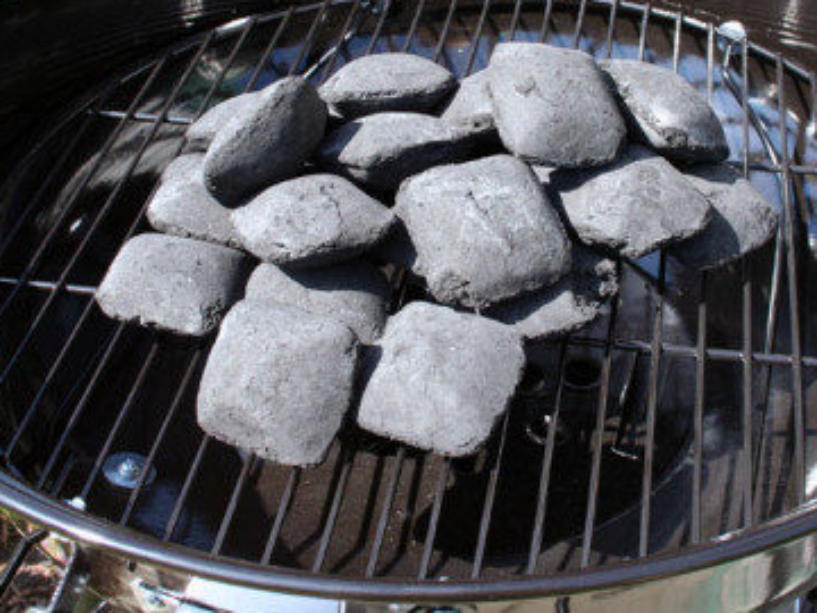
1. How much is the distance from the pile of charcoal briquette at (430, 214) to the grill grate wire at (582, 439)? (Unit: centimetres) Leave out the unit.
12.8
